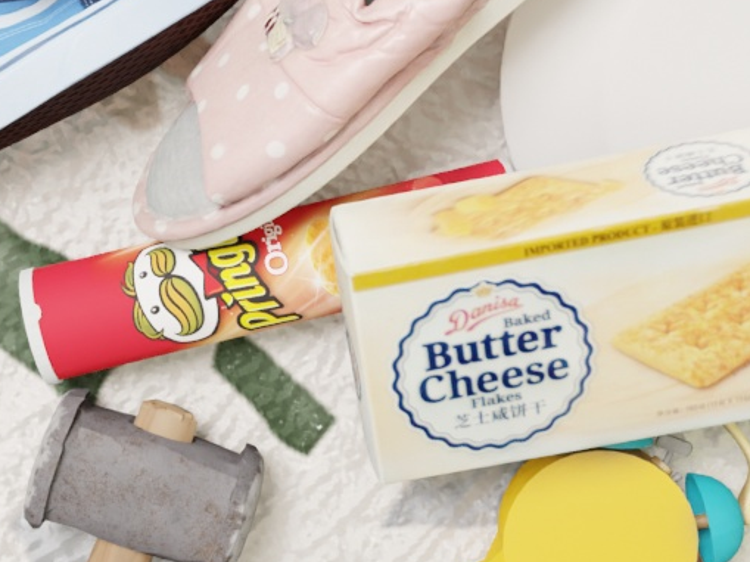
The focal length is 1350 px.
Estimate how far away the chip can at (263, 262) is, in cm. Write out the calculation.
Edges: (18, 287), (502, 172)
Real span across the view ≈ 21.6 cm
Span in pixels = √((502 − 18)² + (287 − 172)²) = 497 px
Depth = focal length × real span ÷ span in pixels = 1350 × 21.6 ÷ 497 = 58.7 cm
